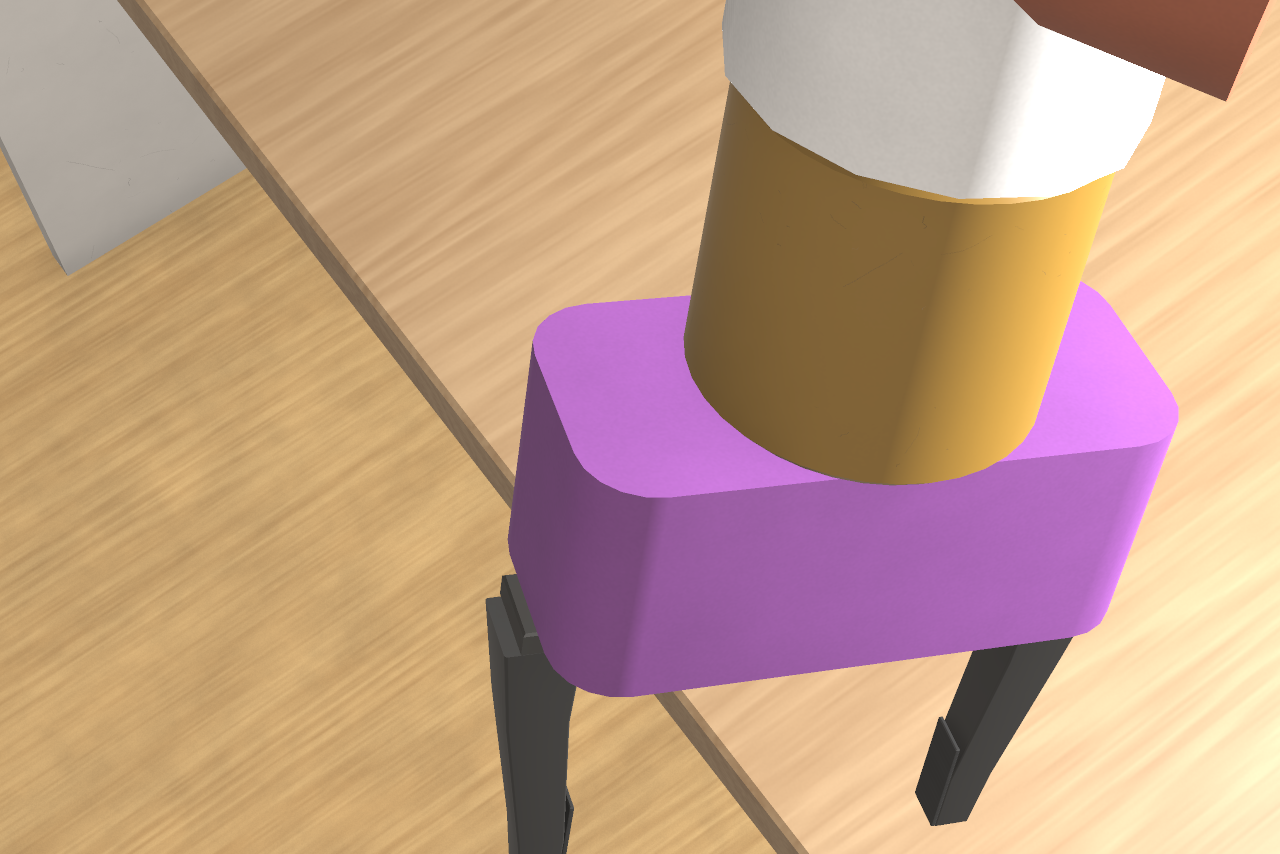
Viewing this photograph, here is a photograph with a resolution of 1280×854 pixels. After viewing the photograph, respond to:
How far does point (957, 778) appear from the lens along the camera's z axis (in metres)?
0.512

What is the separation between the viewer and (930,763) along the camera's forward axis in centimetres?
51.9

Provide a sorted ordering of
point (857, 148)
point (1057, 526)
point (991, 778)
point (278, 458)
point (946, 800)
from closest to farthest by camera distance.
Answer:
point (857, 148) < point (1057, 526) < point (946, 800) < point (991, 778) < point (278, 458)

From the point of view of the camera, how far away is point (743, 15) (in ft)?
1.187

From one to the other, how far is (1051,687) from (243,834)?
0.810m

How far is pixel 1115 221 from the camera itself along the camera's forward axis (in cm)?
73.9

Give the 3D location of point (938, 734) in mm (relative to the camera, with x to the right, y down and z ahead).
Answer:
(68, 70, 513)

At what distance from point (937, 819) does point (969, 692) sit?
3.7 cm

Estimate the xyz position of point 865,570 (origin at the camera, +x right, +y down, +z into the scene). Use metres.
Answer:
(0.042, 0.027, 0.419)

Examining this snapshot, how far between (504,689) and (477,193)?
1.073 feet

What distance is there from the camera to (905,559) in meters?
0.420

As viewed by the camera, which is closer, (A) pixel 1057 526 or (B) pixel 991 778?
(A) pixel 1057 526

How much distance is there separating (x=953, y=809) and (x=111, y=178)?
1.077m

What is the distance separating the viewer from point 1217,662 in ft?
2.219

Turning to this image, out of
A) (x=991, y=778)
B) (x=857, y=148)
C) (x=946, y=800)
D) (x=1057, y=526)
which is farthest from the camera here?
(x=991, y=778)

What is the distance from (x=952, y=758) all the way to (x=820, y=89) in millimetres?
206

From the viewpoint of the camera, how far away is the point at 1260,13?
30.3 cm

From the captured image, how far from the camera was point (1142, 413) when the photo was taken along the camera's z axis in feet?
1.397

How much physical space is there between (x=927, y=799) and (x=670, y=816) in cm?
87.3

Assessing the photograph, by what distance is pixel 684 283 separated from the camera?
2.393 ft

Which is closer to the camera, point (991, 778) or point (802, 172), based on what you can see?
point (802, 172)

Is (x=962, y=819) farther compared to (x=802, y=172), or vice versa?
(x=962, y=819)

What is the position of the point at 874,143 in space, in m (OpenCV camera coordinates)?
(0.036, -0.044, 0.350)
